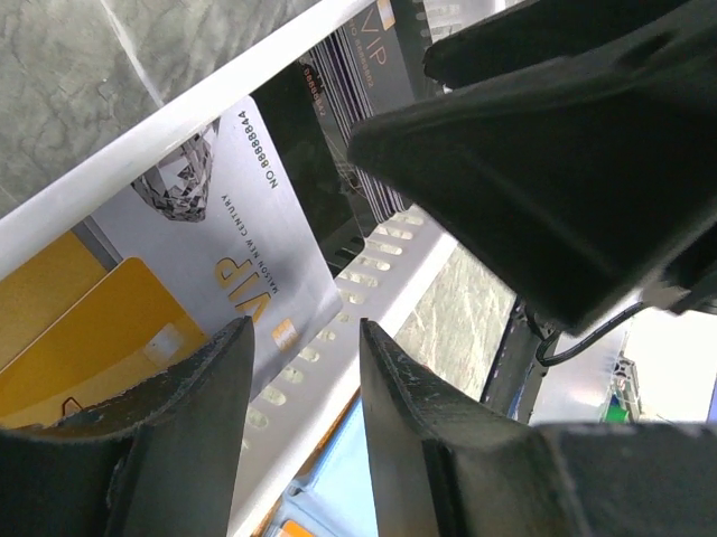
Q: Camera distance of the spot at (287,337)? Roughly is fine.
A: Around 17 cm.
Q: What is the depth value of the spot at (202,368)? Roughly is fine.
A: Roughly 10 cm from the viewpoint.
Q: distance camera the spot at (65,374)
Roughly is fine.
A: I'd estimate 11 cm.
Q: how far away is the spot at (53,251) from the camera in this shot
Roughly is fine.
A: I'd estimate 10 cm.
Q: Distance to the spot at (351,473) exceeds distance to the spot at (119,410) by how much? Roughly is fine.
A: 15 cm.
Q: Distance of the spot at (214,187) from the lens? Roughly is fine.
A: 13 cm from the camera.
